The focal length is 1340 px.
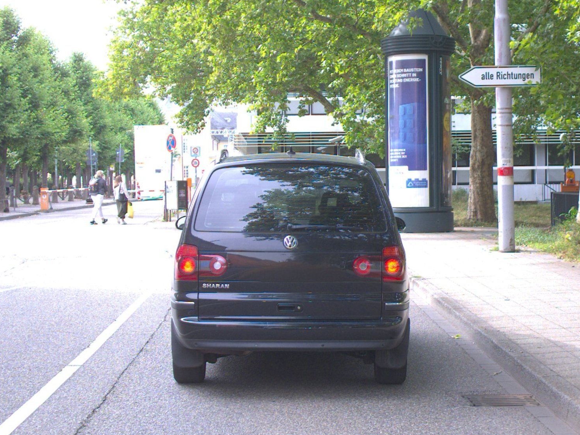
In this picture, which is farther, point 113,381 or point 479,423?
point 113,381

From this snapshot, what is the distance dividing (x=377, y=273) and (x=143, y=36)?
44442mm

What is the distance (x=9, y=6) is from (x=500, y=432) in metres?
64.5

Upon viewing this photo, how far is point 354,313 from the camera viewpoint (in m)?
8.93

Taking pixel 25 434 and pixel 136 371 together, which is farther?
pixel 136 371

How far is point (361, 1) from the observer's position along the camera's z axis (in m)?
31.1

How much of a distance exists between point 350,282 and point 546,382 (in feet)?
5.76

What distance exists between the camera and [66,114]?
76834mm

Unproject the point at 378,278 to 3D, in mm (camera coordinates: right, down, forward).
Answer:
(582, 399, 8869)

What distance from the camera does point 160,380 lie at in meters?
10.5

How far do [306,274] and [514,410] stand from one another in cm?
176

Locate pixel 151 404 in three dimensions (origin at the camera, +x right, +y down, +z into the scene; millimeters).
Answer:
(-959, 1287, 9318)

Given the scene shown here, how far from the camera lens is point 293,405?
932cm

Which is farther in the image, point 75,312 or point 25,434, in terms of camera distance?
point 75,312

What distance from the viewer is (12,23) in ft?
227

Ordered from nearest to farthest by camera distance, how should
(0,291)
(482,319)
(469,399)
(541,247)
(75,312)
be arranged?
(469,399), (482,319), (75,312), (0,291), (541,247)

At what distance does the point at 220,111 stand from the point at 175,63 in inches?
399

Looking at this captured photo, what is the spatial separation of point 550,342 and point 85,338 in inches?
172

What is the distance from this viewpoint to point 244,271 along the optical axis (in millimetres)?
8979

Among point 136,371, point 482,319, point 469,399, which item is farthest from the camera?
point 482,319

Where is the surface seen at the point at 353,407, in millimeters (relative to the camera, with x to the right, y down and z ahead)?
(436, 1298, 9223)

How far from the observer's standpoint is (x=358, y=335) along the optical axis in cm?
887

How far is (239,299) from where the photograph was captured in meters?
8.97
